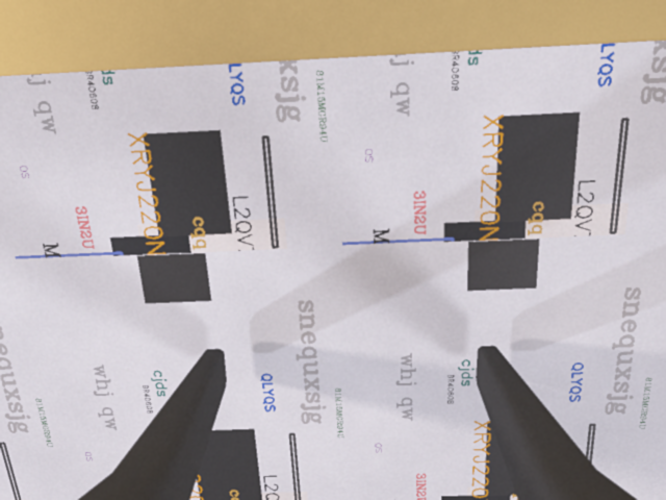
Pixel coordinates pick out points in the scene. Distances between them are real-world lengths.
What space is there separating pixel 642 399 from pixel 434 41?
10.6cm

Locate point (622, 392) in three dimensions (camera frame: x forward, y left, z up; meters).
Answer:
(0.160, -0.075, -0.037)

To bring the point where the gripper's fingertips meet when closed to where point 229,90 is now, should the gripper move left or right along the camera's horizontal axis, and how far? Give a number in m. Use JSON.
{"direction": "left", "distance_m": 0.027}

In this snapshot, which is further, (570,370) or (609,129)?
(570,370)

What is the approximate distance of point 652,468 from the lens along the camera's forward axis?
167 mm

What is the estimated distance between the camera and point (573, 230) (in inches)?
5.71

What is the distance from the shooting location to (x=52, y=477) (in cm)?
17.3

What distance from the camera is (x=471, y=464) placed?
6.62 inches

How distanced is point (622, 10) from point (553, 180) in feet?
0.124

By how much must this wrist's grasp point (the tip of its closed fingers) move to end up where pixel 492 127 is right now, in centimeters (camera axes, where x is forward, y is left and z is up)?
(-1.4, -3.1, 5.6)

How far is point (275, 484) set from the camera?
0.172 m

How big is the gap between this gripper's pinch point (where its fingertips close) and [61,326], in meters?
0.074

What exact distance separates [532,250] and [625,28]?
0.052 metres

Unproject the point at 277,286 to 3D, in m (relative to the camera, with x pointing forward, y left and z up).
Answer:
(0.152, 0.014, -0.009)

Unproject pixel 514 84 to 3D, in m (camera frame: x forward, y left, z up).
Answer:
(0.134, -0.040, 0.036)

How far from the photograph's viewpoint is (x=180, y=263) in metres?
0.150

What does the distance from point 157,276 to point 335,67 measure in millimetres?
66

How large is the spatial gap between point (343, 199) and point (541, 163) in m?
0.046

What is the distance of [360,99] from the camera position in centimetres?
13.6

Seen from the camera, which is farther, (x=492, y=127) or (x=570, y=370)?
(x=570, y=370)

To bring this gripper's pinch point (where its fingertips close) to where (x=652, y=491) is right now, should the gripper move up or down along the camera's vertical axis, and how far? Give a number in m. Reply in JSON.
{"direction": "down", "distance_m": 0.038}

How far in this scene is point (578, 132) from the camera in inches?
5.40

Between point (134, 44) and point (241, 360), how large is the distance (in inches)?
3.15

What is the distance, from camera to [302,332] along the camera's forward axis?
6.13 inches
